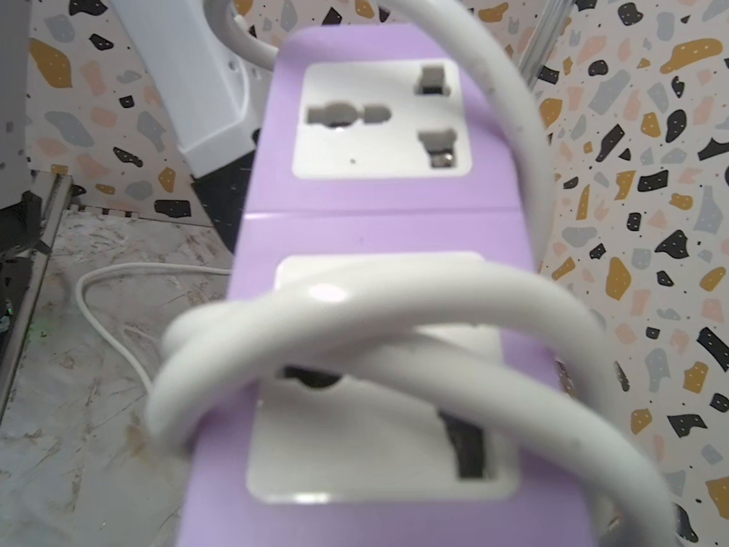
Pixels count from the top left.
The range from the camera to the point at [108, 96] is 64.1 centimetres.
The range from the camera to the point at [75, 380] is 42.6 centimetres.
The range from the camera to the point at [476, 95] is 8.2 centimetres.
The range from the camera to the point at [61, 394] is 41.1 centimetres.
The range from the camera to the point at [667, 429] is 57.8 centimetres.
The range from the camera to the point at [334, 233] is 6.8 centimetres.
